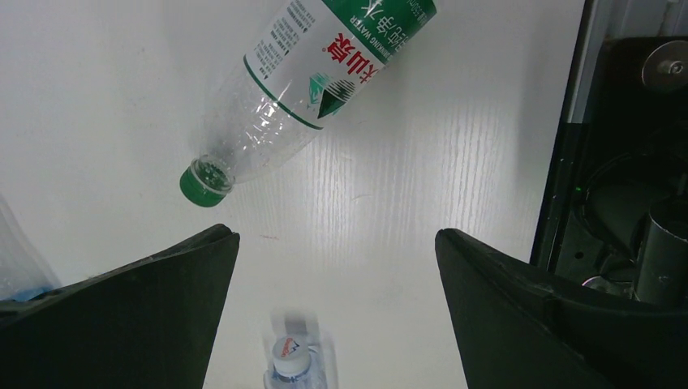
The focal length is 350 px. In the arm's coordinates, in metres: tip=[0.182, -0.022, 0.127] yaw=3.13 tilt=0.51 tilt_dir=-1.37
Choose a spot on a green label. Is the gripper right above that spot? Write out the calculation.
Green label: pixel (383, 22)
Where the gripper would land: (356, 158)
Error right in the image ~ 0.016 m
Error up in the image ~ 0.087 m
Image right, in the arm's axes = (cos(yaw), sin(yaw)) = (cos(3.13), sin(3.13)) = (-1.000, 0.012)
Image up, in the arm's axes = (-sin(yaw), cos(yaw)) = (-0.012, -1.000)
Move = error right * image right + error up * image up = 0.016 * (-1.000, 0.012) + 0.087 * (-0.012, -1.000) = (-0.017, -0.087) m
Target = tip + move = (0.182, -0.022) + (-0.017, -0.087) = (0.165, -0.109) m
Distance to move = sqrt((-0.017)**2 + (-0.087)**2) = 0.089 m
Lined up (within 0.02 m)? 0.089 >= 0.02, so no
